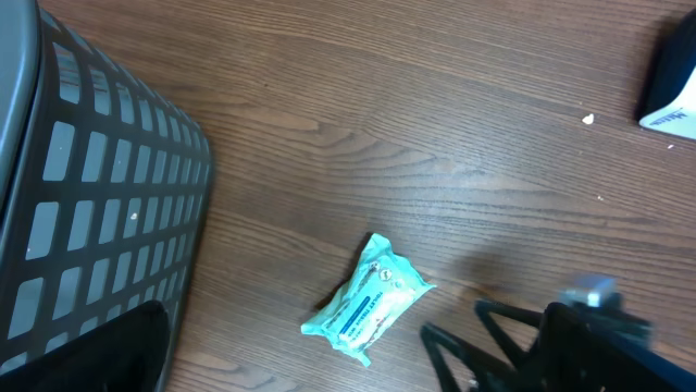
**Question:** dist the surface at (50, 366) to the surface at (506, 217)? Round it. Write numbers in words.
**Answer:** Thirty-nine centimetres

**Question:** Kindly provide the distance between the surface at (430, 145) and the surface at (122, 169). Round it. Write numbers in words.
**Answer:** Twenty-eight centimetres

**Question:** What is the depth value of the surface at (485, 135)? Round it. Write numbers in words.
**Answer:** Thirty-eight centimetres

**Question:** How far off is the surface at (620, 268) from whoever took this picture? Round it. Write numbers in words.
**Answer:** Thirty-seven centimetres

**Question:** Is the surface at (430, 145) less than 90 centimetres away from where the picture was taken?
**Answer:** Yep

